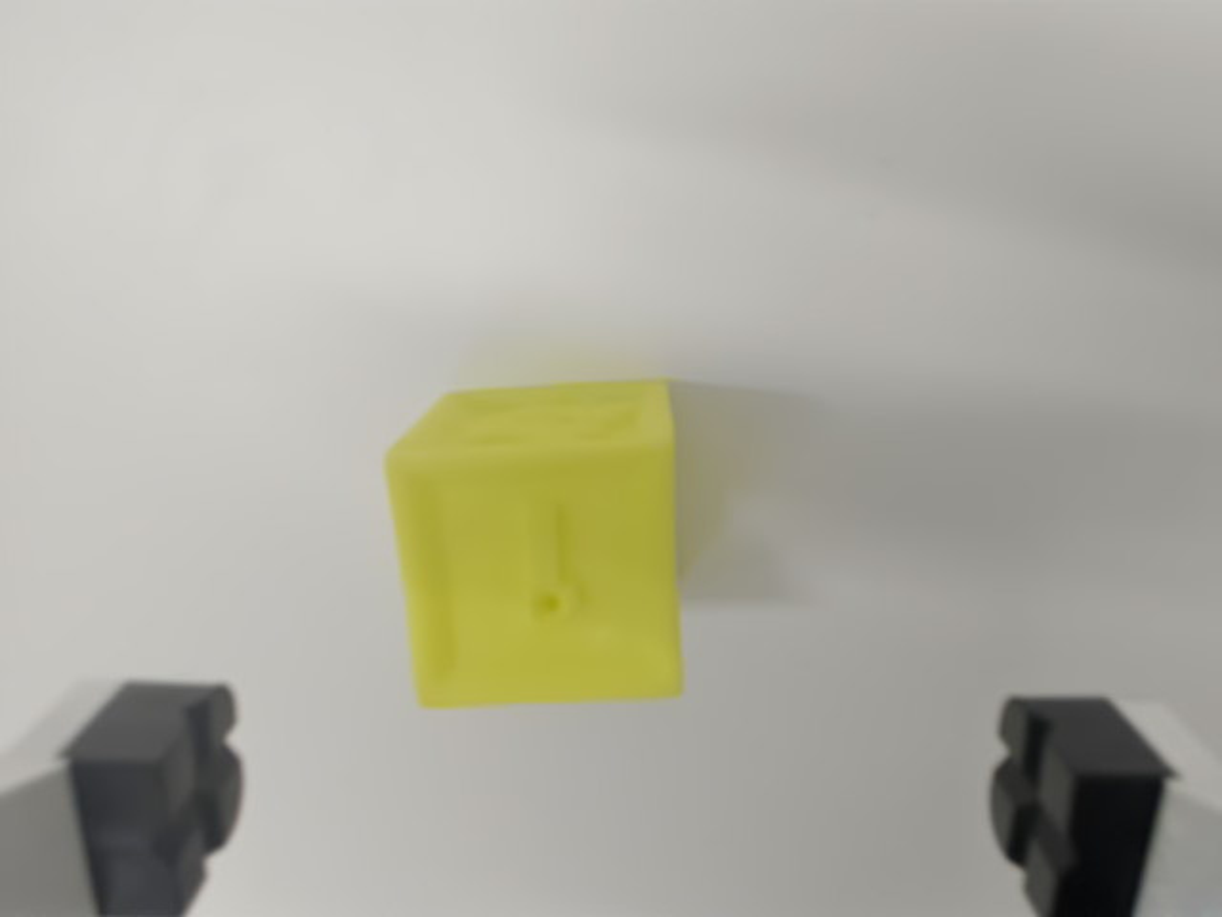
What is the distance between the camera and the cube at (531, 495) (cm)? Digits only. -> 18.5
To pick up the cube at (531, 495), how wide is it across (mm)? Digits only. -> 53
